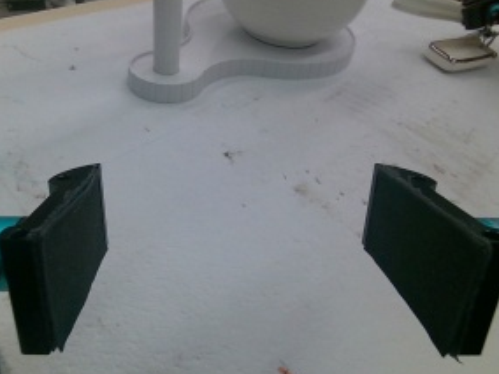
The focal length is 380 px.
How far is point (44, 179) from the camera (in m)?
0.219
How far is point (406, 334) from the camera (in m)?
0.171
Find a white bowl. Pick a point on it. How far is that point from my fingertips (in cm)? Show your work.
Where the fingertips would meet: pixel (234, 209), depth ~ 11.4 cm
White bowl: pixel (290, 7), depth ~ 29.7 cm
Ahead = object depth - fingertip depth = 29.7 - 11.4 = 18.3 cm
Right of the fingertips ~ 6.0 cm
Down from the fingertips ~ -14.6 cm
Total distance = sqrt(ahead**2 + right**2 + down**2) = sqrt(18.3**2 + 6.0**2 + (-14.6)**2) = 24.2 cm
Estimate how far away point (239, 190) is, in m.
0.228
